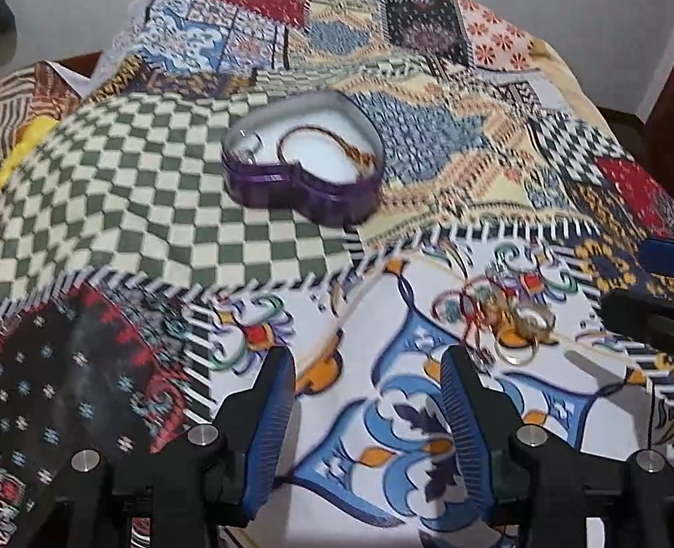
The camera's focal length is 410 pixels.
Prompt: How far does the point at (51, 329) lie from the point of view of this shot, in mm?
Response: 165 millimeters.

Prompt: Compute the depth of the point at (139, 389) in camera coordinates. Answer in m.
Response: 0.155 meters.

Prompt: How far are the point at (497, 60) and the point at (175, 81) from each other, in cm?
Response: 53.2 centimeters.

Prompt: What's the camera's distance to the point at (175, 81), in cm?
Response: 34.3 centimeters.

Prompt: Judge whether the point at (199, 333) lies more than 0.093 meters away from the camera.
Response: Yes.

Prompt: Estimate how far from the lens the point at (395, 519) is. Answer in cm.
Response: 10.9 centimeters.

